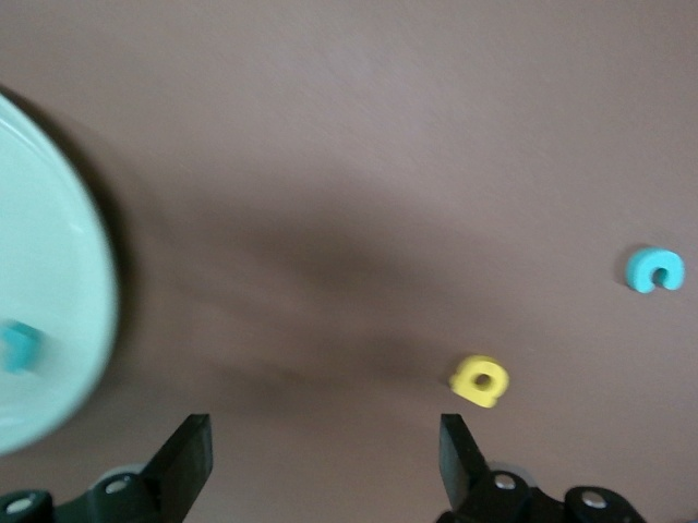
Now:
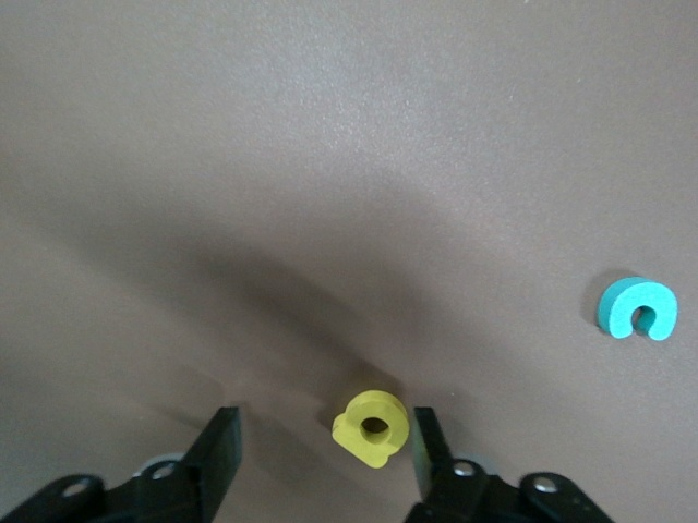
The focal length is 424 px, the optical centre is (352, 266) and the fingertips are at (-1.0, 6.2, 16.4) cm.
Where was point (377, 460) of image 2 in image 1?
[487, 401]
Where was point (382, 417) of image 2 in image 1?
[486, 373]
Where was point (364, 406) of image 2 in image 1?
[471, 366]
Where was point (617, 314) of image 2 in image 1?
[640, 275]
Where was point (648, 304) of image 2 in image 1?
[662, 266]
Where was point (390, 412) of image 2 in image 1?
[493, 369]
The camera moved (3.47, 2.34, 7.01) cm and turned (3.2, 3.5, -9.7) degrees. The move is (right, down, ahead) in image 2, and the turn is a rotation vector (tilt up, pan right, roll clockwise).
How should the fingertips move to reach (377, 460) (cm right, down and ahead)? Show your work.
Same point in image 1: (487, 401)
Lens distortion: small
Corrected for the turn = (487, 401) rotated by (-3.2, -3.5, 9.7) degrees = (435, 444)
Shift in x = 435 - 377 = 58 px
Pixels from centre = 435 - 352 = 83 px
Depth = (focal length * move right - pixels from centre * move ahead) / shift = (424 * 3.47 - 83 * 7.01) / 58 = (1471.28 - 581.83) / 58 = 889.45 / 58 = 15.3 cm
Right of the camera = (x - centre x) * depth / focal length = (377 - 352) * 15.3 / 424 = 0.9 cm
Down from the camera = (y - centre y) * depth / focal length = (460 - 266) * 15.3 / 424 = 7.0 cm
Offset = (right, down, depth) - fingertips = (0.9, 7.0, 15.3) - (-1.0, 6.2, 16.4) = (1.9, 0.8, -1.1) cm
Between the fingers? yes
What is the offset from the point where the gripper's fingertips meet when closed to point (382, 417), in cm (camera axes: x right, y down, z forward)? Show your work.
Same point in image 1: (486, 373)
Lens distortion: small
Corrected for the turn = (486, 373) rotated by (-3.2, -3.5, 9.7) degrees = (438, 416)
Shift in x = 438 - 382 = 56 px
Pixels from centre = 438 - 352 = 86 px
Depth = (focal length * move right - pixels from centre * move ahead) / shift = (424 * 3.47 - 86 * 7.01) / 56 = (1471.28 - 602.86) / 56 = 868.42 / 56 = 15.5 cm
Right of the camera = (x - centre x) * depth / focal length = (382 - 352) * 15.5 / 424 = 1.1 cm
Down from the camera = (y - centre y) * depth / focal length = (417 - 266) * 15.5 / 424 = 5.5 cm
Offset = (right, down, depth) - fingertips = (1.1, 5.5, 15.5) - (-1.0, 6.2, 16.4) = (2.1, -0.7, -0.9) cm
Between the fingers? maybe
